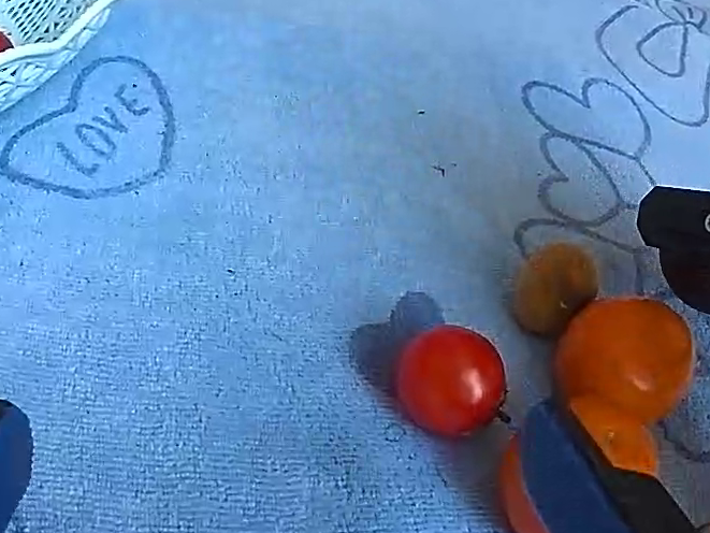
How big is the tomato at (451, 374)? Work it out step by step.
Real size ≈ 2.6 cm
Edges: (437, 433), (464, 328)
Size in the image = √((464 - 437)² + (433 - 328)²) = 108 px
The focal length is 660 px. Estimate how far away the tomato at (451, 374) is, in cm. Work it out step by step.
Depth = focal length · real size / size in the image = 660 · 2.6 / 108 = 15.9 cm
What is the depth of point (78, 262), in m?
0.18
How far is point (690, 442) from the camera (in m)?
0.16
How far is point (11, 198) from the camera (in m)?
0.19
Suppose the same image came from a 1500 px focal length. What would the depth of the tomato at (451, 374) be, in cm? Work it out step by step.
Depth = focal length · real size / size in the image = 1500 · 2.6 / 108 = 36.1 cm
